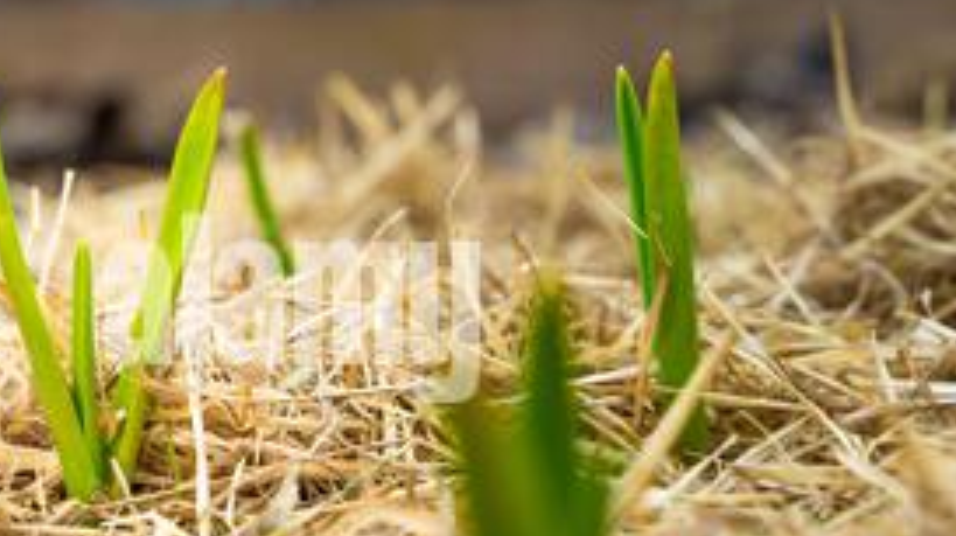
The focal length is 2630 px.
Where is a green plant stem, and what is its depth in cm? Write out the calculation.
Pixel: (169, 264)
Edges: (120, 467), (215, 71)
Size in the image = √((215 − 120)² + (467 − 71)²) = 407 px
Physical size ≈ 8.4 cm
Distance from the camera = focal length × physical size / size in the image = 2630 × 8.4 / 407 = 54.3 cm
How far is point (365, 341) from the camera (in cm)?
59.2
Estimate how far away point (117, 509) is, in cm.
54.6
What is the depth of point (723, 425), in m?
0.569
